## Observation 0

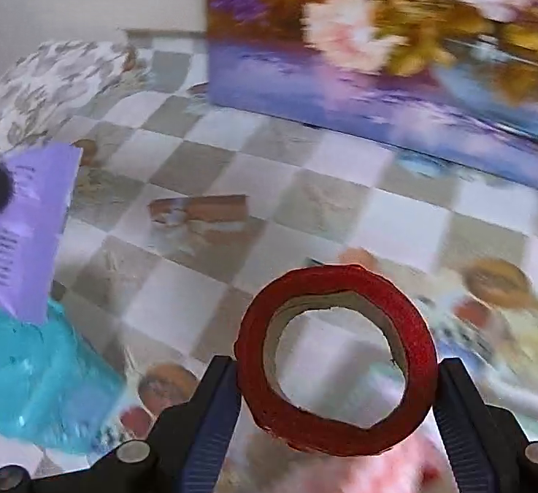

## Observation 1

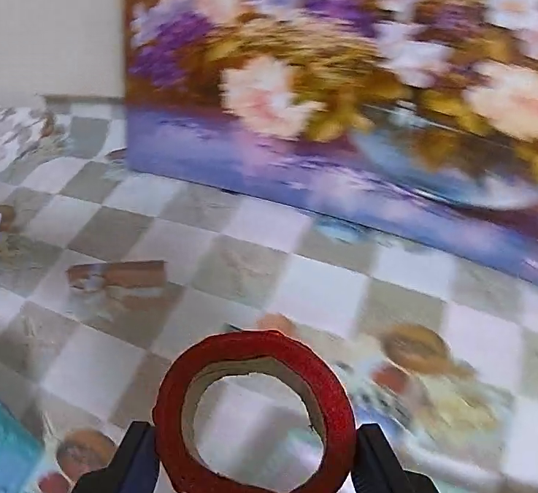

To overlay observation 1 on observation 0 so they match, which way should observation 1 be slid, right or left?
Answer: right
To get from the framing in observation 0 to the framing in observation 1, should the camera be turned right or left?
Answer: right
